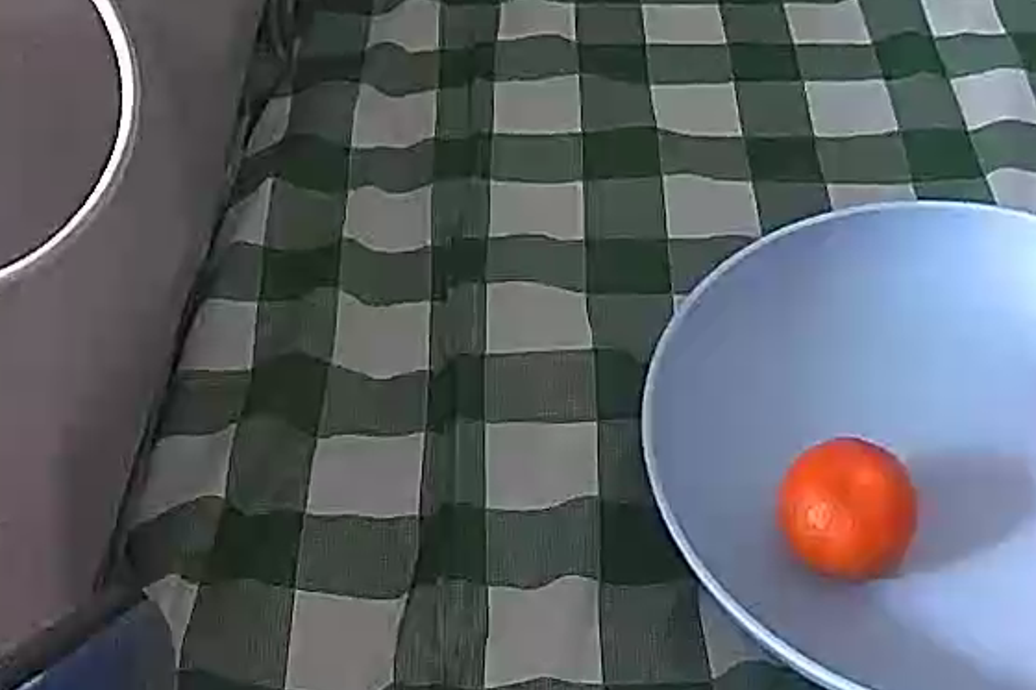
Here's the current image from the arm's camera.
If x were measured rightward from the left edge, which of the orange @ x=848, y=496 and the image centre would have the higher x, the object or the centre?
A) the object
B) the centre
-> A) the object
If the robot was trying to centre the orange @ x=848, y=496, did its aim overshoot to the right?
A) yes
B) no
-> B) no
